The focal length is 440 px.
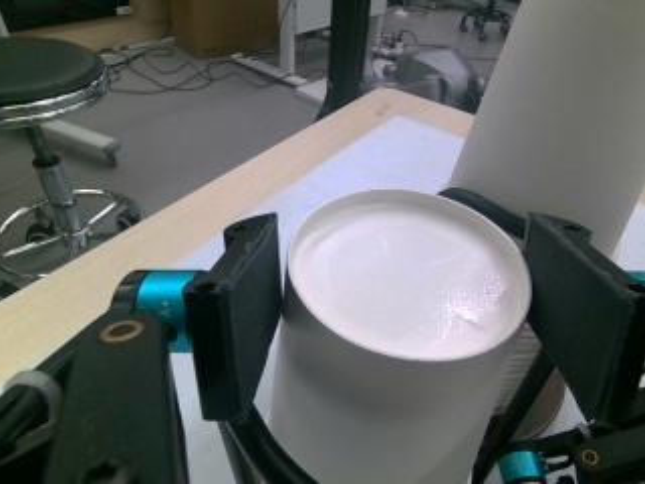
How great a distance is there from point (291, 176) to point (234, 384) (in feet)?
1.16

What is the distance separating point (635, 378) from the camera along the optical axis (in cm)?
6.8

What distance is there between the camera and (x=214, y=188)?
400mm

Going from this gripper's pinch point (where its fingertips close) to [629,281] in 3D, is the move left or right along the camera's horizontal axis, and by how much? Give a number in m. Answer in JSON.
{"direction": "right", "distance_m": 0.031}

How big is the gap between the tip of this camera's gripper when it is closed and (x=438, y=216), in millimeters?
16

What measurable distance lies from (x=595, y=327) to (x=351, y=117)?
49.1 cm

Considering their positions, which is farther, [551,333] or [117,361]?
[551,333]

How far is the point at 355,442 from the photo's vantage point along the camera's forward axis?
8.6cm

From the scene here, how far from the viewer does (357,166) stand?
1.395 ft

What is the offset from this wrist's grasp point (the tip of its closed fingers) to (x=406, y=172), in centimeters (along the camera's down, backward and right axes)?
(-7.4, -31.1, 6.2)

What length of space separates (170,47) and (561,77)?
2590mm

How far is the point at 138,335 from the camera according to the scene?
6.8cm

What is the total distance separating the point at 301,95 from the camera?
2.01 m

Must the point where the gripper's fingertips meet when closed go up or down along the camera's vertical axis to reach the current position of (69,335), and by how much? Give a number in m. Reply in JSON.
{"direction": "down", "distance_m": 0.047}

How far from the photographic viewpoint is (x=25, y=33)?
2025 millimetres

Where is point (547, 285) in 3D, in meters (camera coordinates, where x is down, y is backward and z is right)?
(0.009, -0.088, 0.048)

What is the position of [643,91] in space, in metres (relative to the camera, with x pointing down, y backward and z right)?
(-0.042, -0.114, 0.090)

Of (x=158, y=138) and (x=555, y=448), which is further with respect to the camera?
(x=158, y=138)

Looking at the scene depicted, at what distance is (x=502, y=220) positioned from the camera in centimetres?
13.9

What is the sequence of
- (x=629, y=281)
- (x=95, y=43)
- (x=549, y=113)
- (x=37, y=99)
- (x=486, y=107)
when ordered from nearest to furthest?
(x=629, y=281) < (x=549, y=113) < (x=486, y=107) < (x=37, y=99) < (x=95, y=43)

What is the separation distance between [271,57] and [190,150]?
951 millimetres

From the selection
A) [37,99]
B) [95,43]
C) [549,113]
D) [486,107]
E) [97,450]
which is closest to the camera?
[97,450]

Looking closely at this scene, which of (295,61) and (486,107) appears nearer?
(486,107)

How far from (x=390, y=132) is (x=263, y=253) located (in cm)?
42.6

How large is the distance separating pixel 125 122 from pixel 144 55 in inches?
28.36

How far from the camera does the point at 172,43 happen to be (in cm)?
241.0

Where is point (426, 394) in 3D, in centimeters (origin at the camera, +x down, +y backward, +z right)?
(2.7, -7.7, 1.9)
